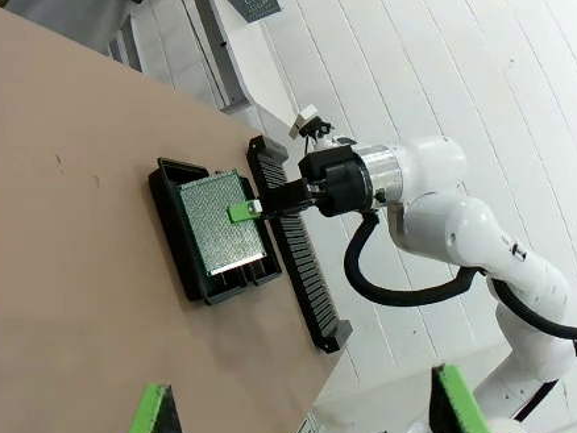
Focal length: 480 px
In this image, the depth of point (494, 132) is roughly 6.5 ft.
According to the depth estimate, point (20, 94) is 1.3 ft from the camera.
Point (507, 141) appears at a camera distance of 6.5 ft.
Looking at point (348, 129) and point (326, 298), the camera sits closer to point (326, 298).
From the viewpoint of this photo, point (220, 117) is 3.0 ft away.
